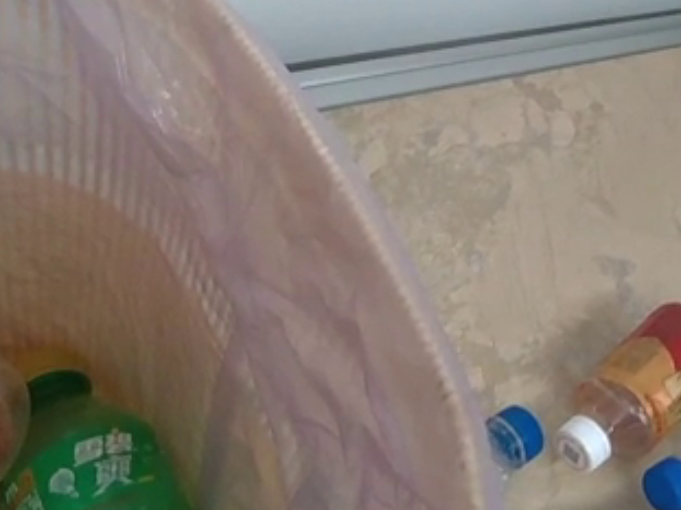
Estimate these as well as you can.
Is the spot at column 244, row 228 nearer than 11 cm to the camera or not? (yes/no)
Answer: No.
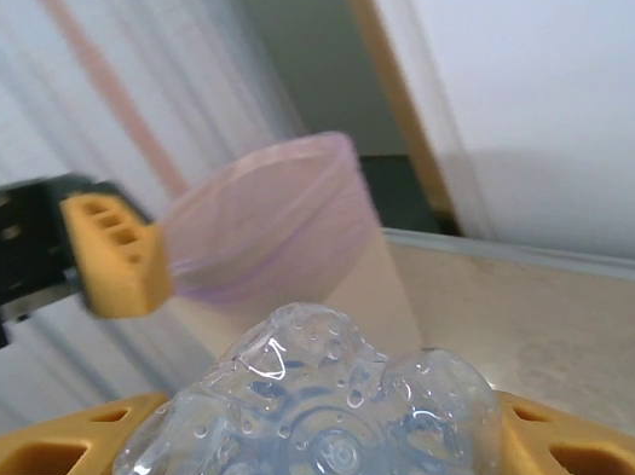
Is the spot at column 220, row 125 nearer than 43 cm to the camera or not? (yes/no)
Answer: No.
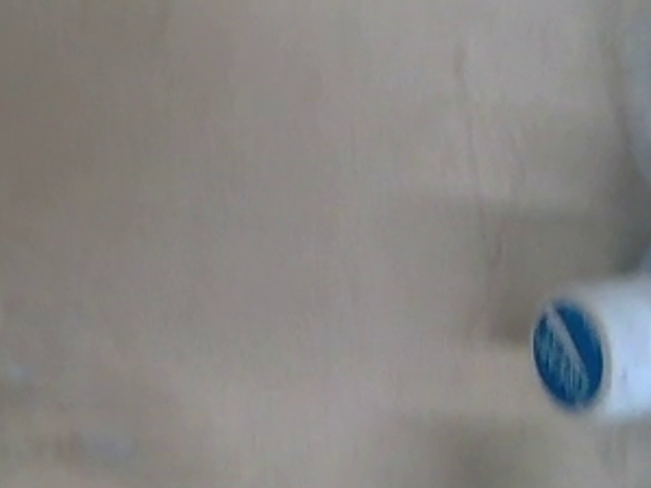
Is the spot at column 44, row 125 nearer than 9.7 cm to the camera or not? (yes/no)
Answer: No.
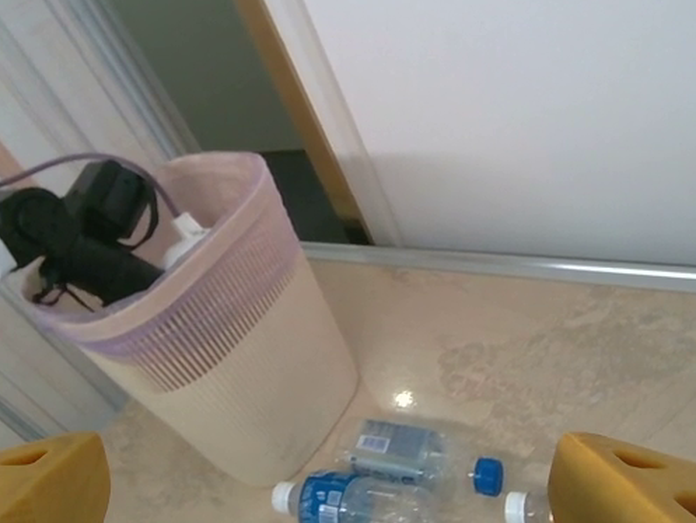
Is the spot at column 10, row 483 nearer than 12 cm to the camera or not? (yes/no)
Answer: Yes.
